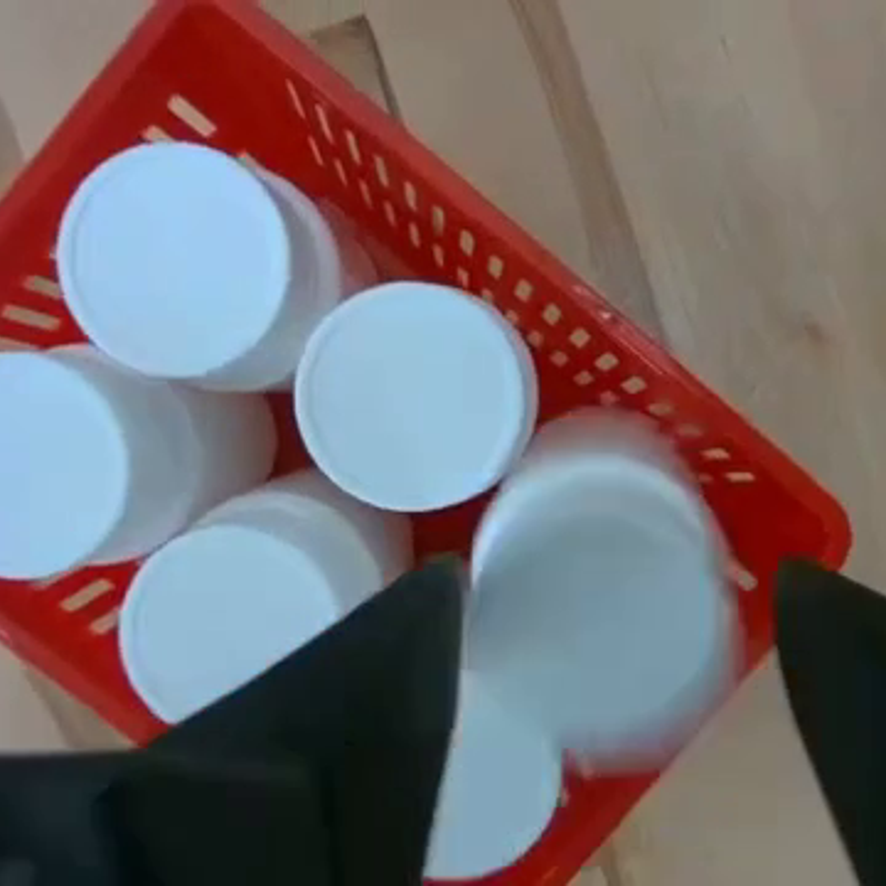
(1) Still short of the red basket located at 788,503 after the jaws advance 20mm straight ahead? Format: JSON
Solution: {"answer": true}
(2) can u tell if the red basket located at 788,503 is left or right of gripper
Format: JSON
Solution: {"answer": "right"}
